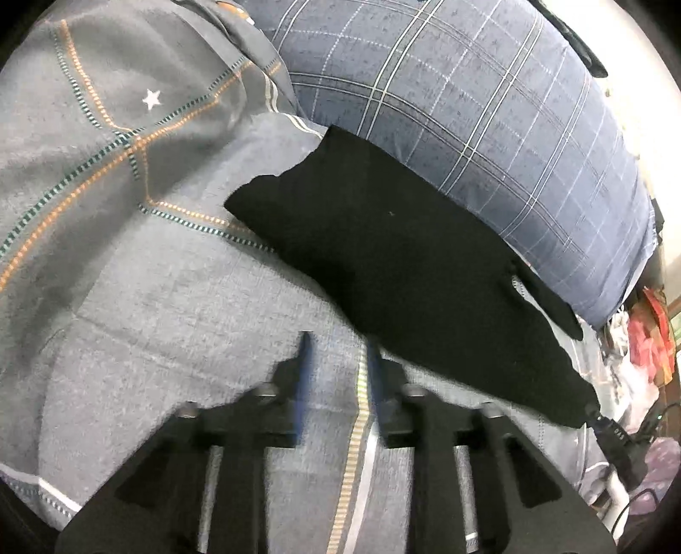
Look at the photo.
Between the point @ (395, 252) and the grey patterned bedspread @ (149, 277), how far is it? approximately 6.4 inches
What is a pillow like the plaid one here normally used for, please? Resting one's head
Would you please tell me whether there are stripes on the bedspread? Yes, the bedspread has stripes on it.
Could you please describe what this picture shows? A black piece of fabric, possibly a garment, lies on a grey patterned bedspread beside a blue plaid pillow, with dark gripper fingers in the foreground and some clutter at the right edge.
